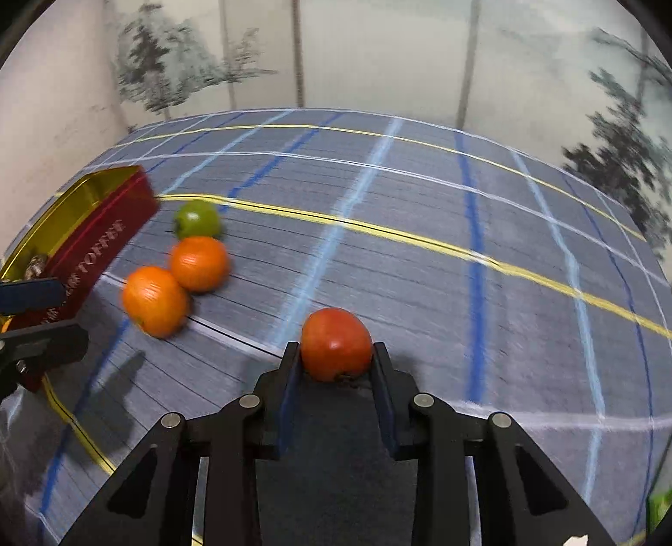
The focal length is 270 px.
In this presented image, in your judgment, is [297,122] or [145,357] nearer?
[145,357]

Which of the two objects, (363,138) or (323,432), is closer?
(323,432)

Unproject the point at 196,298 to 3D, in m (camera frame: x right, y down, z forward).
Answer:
(-0.088, 0.015, 0.150)

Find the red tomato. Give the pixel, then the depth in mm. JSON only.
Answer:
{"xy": [337, 344], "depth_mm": 100}

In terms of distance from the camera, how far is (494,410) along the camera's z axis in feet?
0.34

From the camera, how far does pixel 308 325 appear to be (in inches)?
4.37

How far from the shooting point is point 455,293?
152 mm

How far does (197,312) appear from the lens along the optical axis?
14.3 cm

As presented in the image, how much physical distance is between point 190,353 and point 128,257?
12.6 cm

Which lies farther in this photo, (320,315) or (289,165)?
(289,165)

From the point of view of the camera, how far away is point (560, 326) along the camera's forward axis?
13.1cm

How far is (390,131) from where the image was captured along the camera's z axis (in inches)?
13.53

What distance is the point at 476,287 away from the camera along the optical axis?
0.505 ft

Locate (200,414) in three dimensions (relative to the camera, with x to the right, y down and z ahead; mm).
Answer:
(-67, 68, 104)

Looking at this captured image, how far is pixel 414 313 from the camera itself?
0.469 ft

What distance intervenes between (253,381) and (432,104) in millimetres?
792

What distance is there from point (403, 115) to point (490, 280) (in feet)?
2.30

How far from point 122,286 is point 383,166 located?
0.27 metres
